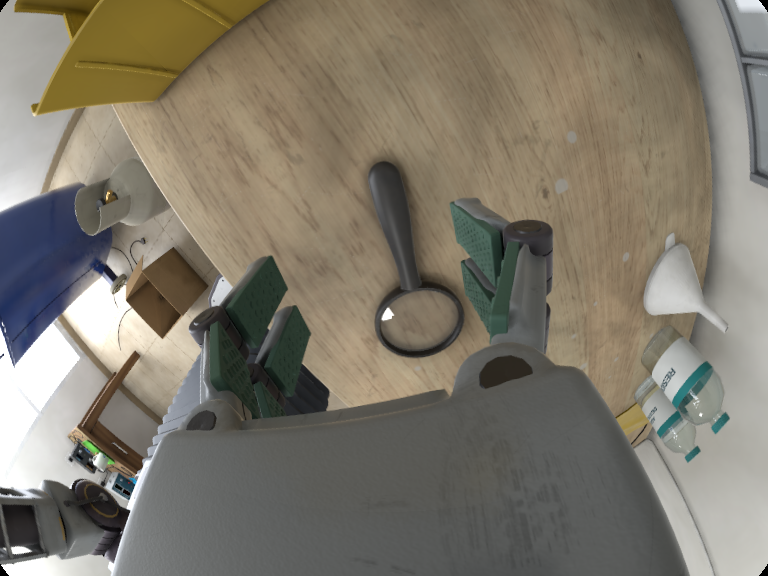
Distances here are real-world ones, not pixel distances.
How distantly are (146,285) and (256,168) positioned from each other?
1.422 metres

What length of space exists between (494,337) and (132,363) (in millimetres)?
2241

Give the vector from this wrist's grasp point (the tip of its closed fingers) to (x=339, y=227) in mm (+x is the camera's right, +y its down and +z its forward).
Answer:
(-30, -47, 94)

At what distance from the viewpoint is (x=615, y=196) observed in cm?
21.1

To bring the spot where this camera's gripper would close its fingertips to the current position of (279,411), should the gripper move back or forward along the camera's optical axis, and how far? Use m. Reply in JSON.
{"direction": "back", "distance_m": 0.034}

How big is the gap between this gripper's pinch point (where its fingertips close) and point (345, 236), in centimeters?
10.9

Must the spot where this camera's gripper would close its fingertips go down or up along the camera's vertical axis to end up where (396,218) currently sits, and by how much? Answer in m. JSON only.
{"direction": "up", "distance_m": 0.049}

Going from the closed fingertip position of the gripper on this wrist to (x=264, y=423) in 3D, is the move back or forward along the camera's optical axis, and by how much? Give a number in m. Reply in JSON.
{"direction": "back", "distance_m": 0.083}

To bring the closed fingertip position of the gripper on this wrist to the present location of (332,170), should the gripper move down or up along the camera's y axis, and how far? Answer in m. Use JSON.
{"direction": "up", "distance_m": 0.087}

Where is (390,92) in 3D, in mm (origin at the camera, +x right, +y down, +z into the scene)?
(5, -141, 172)

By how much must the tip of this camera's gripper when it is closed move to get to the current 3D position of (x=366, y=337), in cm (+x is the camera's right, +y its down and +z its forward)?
(-1.2, 5.1, 15.0)

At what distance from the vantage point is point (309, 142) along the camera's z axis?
0.188m

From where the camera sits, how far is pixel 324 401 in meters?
0.715

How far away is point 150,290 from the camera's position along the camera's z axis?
1.104 metres

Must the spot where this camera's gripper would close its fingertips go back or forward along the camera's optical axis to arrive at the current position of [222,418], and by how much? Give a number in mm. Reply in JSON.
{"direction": "back", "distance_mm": 85}

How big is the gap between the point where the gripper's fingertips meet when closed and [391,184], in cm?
9.5

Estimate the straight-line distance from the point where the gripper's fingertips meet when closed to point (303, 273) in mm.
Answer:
130

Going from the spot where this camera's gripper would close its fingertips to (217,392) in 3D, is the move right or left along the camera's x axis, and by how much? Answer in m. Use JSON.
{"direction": "left", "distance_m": 0.035}

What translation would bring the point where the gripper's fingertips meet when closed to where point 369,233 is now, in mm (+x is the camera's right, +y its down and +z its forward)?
(-6, -42, 97)

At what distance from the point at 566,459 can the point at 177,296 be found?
1.347 metres
